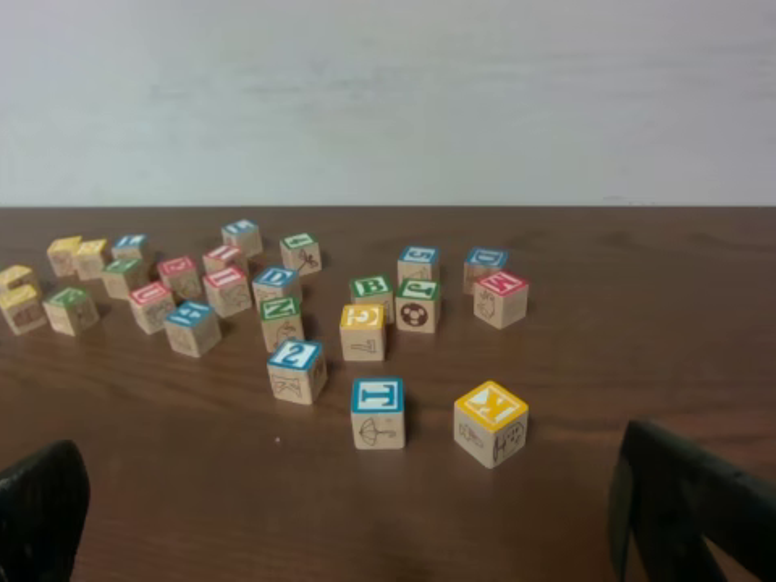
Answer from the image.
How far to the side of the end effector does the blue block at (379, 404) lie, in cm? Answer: right 2.2 centimetres
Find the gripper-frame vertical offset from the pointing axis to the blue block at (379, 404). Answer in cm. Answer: down 11.6 centimetres
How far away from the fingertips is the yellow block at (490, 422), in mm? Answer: 210 millimetres
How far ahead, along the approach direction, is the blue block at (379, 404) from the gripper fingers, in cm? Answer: 17.6 centimetres
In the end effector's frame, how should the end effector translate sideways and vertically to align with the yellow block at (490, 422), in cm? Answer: right 8.1 centimetres, then down 11.3 centimetres
